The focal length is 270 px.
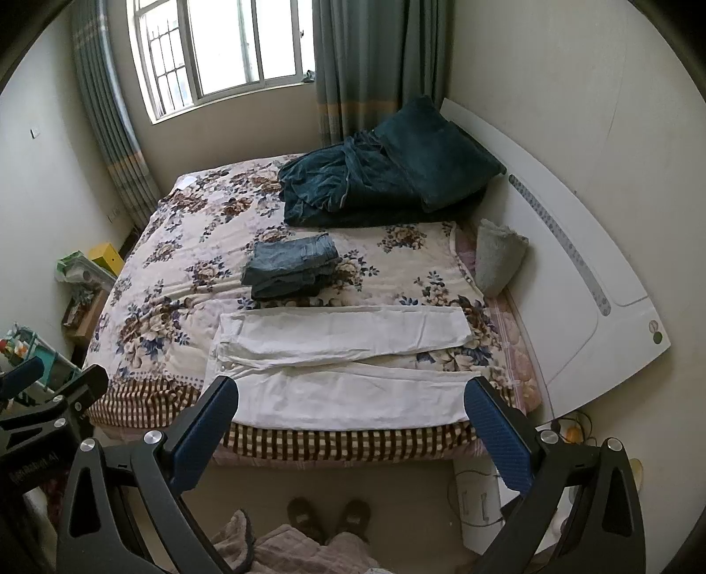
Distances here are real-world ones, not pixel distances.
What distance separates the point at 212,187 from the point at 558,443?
3.966 feet

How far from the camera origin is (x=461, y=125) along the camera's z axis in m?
0.80

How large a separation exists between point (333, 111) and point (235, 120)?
54.2 cm

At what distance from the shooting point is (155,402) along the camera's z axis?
42.0 cm

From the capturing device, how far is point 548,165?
0.43 m

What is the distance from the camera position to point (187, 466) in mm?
64

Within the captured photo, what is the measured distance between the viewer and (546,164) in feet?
1.44

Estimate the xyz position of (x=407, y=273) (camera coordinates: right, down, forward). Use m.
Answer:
(0.139, -0.070, 0.615)

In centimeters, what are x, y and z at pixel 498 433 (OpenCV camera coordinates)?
(6.0, 5.1, 8.5)

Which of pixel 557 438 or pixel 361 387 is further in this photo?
pixel 361 387

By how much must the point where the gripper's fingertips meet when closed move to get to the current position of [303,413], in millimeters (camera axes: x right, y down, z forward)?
(-73, 146, 288)

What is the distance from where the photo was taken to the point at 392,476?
0.62 meters

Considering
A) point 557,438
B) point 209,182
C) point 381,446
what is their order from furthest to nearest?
point 209,182 > point 381,446 > point 557,438

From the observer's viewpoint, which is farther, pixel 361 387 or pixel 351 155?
pixel 351 155

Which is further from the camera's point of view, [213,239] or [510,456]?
[213,239]

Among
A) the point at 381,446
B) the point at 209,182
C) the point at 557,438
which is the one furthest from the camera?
the point at 209,182

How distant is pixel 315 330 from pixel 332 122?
3.272 feet

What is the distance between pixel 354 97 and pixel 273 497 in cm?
149.2

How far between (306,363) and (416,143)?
697 mm

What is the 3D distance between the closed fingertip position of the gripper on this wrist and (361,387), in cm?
33.8

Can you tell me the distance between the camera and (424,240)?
0.69 meters

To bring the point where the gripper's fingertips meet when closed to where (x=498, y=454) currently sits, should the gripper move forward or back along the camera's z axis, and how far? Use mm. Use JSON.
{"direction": "back", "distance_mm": 47}

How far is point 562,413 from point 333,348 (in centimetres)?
49.4

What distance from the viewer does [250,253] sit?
0.67 meters

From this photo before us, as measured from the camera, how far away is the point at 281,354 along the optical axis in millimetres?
481

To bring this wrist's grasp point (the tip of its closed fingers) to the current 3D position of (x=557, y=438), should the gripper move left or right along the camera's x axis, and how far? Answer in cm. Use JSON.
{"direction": "right", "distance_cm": 7.5}

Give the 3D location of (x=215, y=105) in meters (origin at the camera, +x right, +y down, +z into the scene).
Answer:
(-0.685, -1.025, 0.997)
